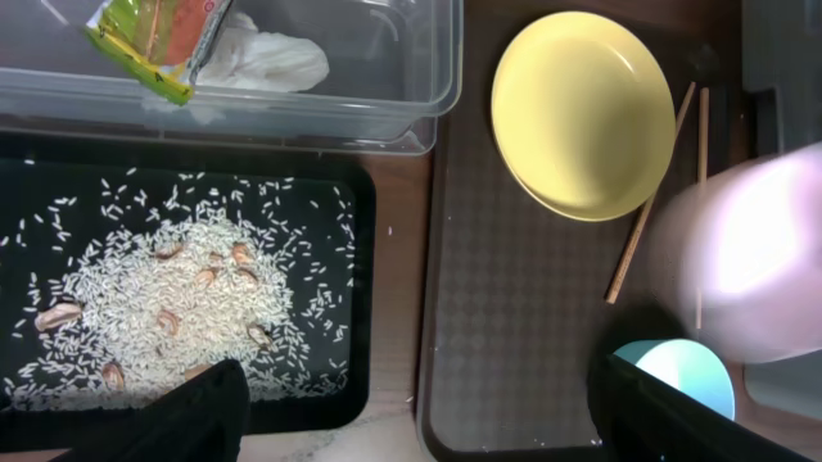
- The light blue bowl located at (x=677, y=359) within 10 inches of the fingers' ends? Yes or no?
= no
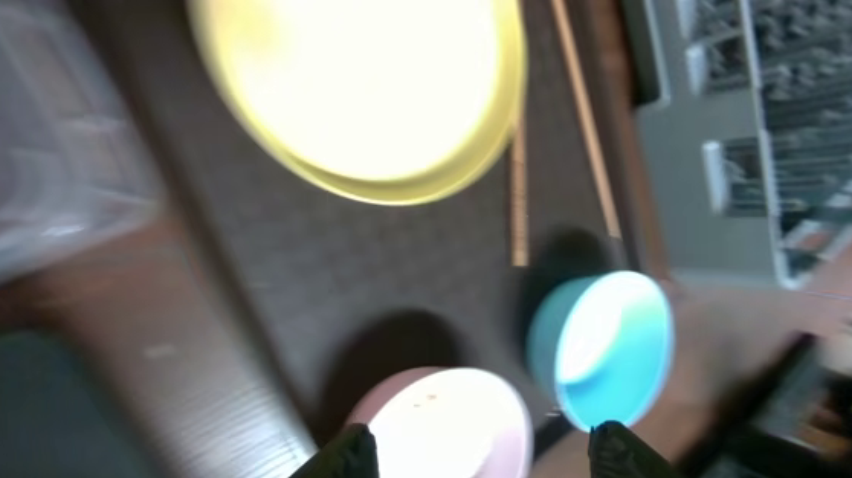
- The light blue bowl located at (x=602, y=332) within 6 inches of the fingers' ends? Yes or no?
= no
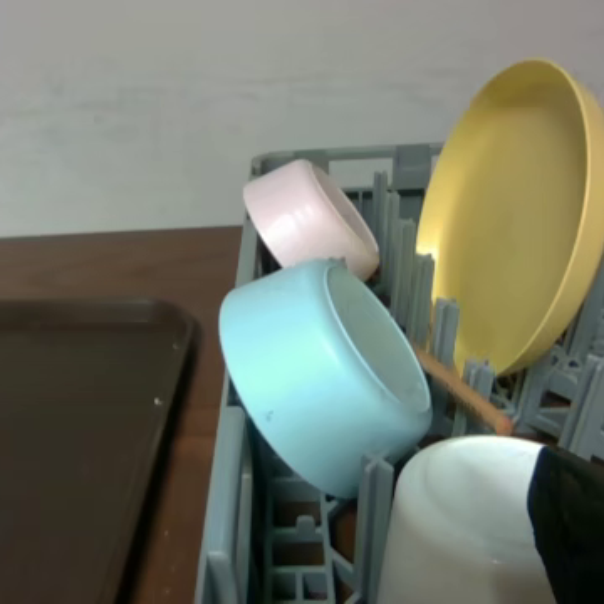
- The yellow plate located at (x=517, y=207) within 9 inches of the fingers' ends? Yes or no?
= no
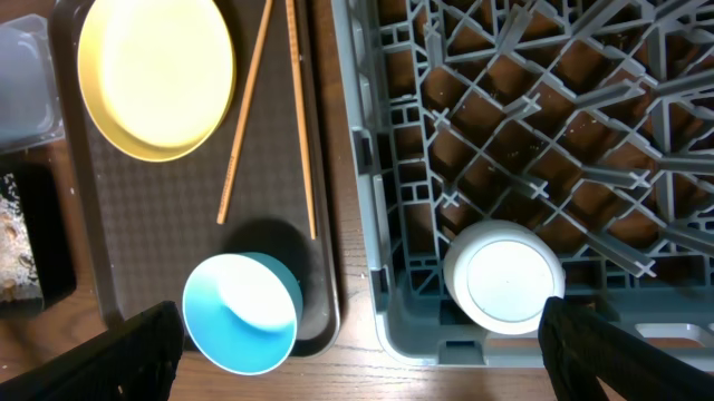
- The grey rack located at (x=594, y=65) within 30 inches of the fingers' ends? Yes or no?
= yes
